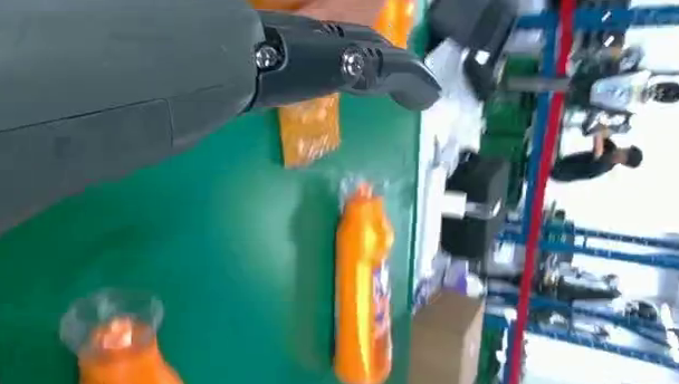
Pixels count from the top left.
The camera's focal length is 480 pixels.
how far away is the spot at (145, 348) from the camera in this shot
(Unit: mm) Maybe 287 mm.
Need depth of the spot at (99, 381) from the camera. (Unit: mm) 273 mm, roughly.
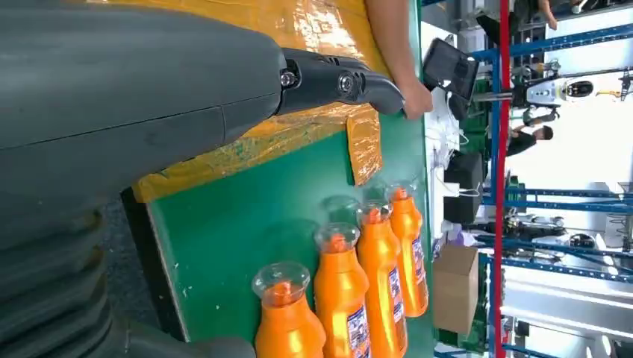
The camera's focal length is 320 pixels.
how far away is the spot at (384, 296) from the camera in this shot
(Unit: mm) Maybe 513 mm.
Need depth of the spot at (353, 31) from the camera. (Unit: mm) 532 mm, roughly.
